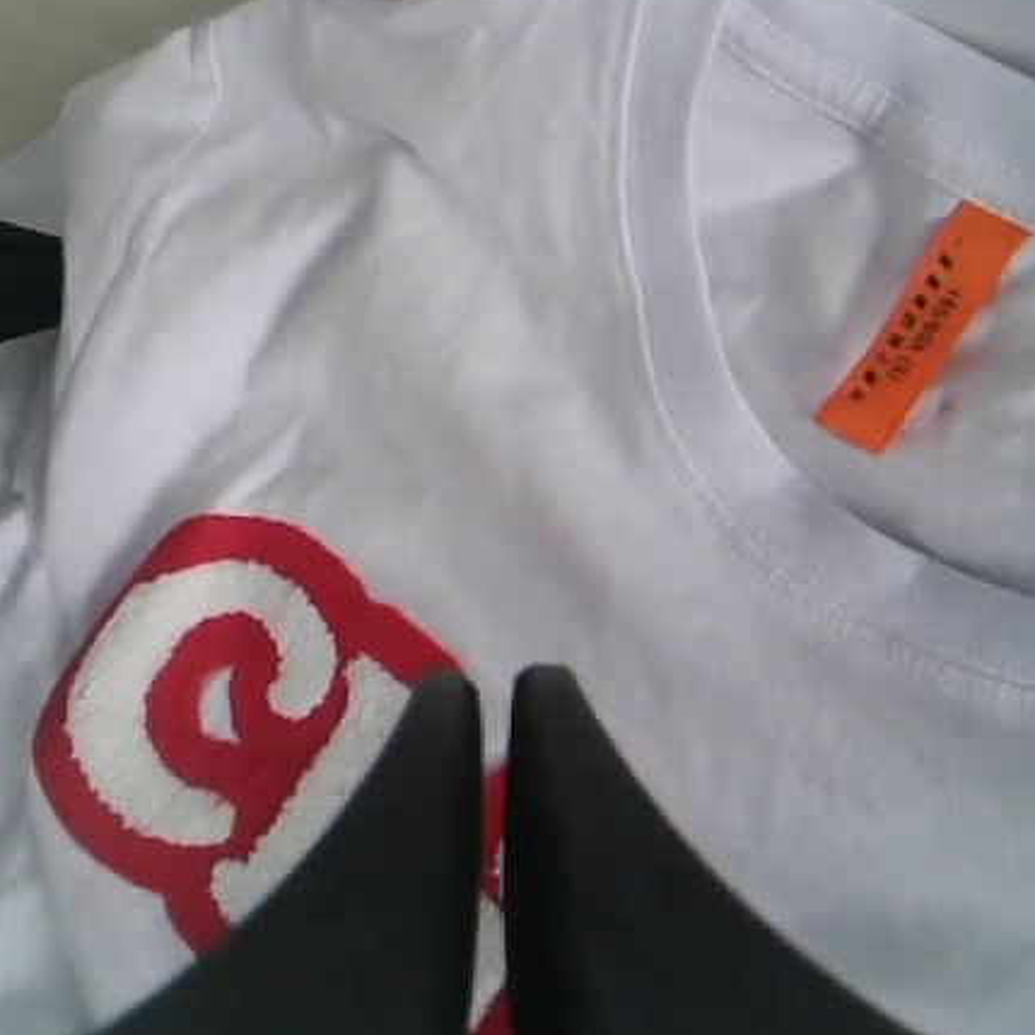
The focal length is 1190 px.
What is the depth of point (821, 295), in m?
0.248
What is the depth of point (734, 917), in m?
0.075
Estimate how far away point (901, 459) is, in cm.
22.9
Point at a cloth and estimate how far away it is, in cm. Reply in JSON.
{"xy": [476, 288], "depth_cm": 27.5}
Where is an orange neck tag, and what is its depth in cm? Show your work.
Pixel: (963, 264)
Edges: (848, 440), (998, 215)
Size in the image = sqrt((998 - 848)^2 + (440 - 215)^2) = 270 px
Real size: about 5.4 cm
Distance from the camera = focal length * real size / size in the image = 1190 * 5.4 / 270 = 23.8 cm
